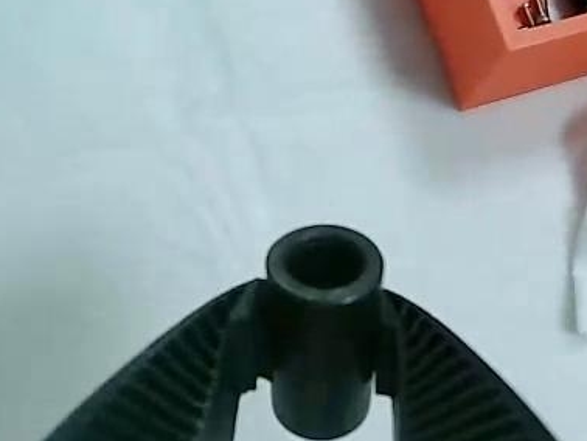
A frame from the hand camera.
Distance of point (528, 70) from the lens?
8.4 inches
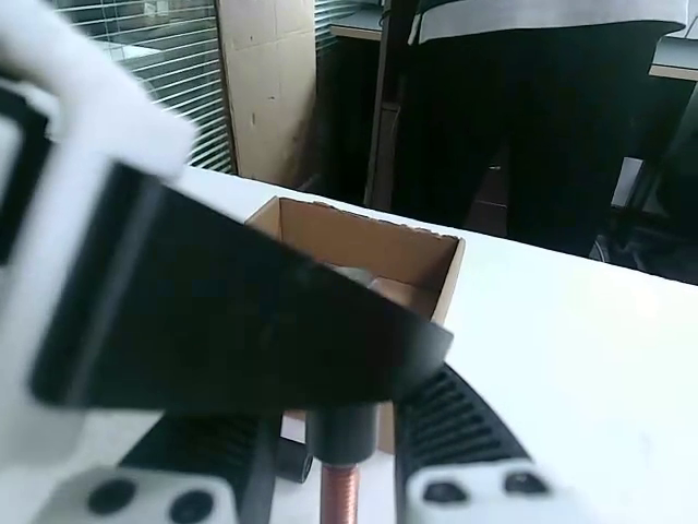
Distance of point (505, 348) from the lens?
13.3 inches
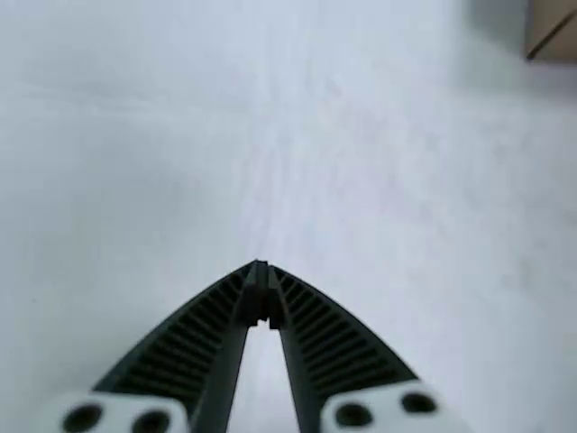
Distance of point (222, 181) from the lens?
9.1 inches
